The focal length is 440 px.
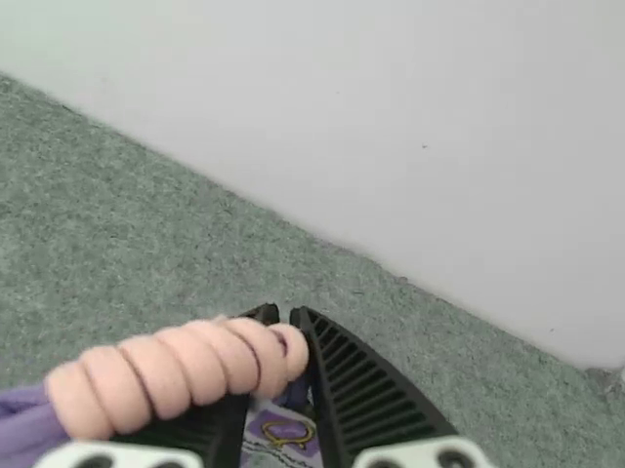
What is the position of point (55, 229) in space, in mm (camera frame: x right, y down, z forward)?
(-181, -3, 301)

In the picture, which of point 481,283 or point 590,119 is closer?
point 590,119

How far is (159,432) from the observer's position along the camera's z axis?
0.079 m

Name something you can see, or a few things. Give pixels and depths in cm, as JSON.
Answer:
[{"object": "pink coiled charm", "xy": [177, 375], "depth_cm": 8.1}]

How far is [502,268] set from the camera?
42.0 centimetres

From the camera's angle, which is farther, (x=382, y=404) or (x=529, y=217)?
(x=529, y=217)

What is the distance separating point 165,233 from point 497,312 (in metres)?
0.319

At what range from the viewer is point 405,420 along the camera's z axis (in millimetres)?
84

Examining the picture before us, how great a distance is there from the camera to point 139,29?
0.303m

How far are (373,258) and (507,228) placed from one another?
0.391 feet

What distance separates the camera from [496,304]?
0.440 meters

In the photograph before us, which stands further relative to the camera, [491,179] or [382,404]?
[491,179]

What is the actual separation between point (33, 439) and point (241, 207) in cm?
30.9

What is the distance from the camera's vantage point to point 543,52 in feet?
0.884

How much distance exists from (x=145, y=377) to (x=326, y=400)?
36 millimetres

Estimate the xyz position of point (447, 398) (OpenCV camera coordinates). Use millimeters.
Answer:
(102, 132, 355)

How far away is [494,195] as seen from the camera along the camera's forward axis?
35.8cm

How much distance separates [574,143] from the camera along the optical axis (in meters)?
0.310
